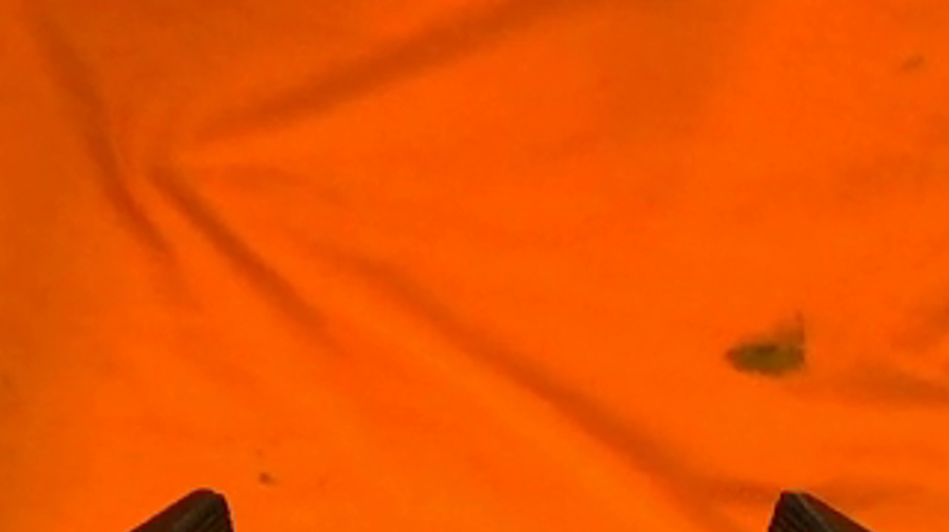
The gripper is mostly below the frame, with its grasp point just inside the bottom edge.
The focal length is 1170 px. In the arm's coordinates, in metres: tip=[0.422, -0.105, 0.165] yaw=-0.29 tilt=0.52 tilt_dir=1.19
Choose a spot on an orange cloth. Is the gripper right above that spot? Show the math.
Orange cloth: at (498, 119)
Where the gripper would land: (469, 239)
Offset right in the image ≈ 0.007 m
Offset up in the image ≈ 0.030 m
Image right, in the arm's axes = (cos(yaw), sin(yaw)) = (cos(-0.29), sin(-0.29)) = (0.958, -0.286)
Image up, in the arm's axes = (-sin(yaw), cos(yaw)) = (0.286, 0.958)
Move = offset right * image right + offset up * image up = 0.007 * (0.958, -0.286) + 0.030 * (0.286, 0.958) = (0.015, 0.027) m
New position = tip + move = (0.422, -0.105) + (0.015, 0.027) = (0.437, -0.078) m
Distance to move = sqrt(0.015^2 + 0.027^2) = 0.031 m
Lined up (within 0.02 m)? 0.031 >= 0.02, so no
